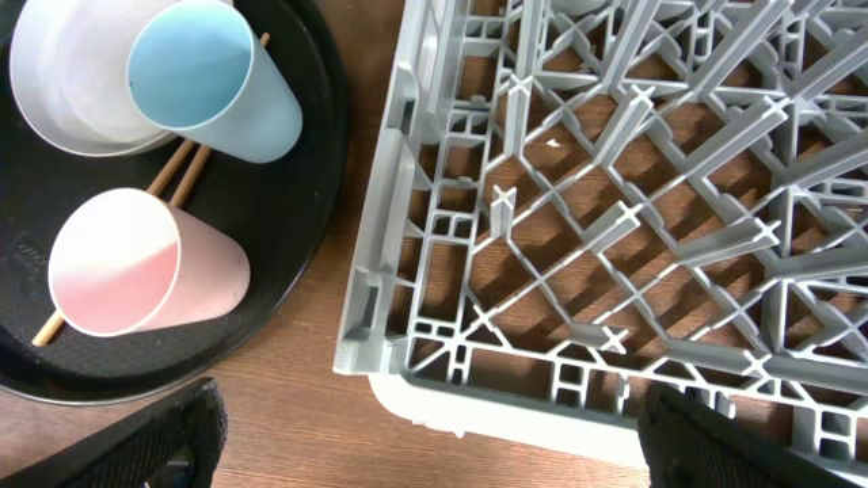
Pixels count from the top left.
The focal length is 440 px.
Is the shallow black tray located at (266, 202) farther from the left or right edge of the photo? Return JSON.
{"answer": "right"}

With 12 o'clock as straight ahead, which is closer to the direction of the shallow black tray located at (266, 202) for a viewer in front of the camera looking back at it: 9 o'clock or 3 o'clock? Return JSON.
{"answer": "3 o'clock"}

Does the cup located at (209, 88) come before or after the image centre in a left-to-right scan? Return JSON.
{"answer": "before"}

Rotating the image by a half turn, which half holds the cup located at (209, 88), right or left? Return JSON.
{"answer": "right"}

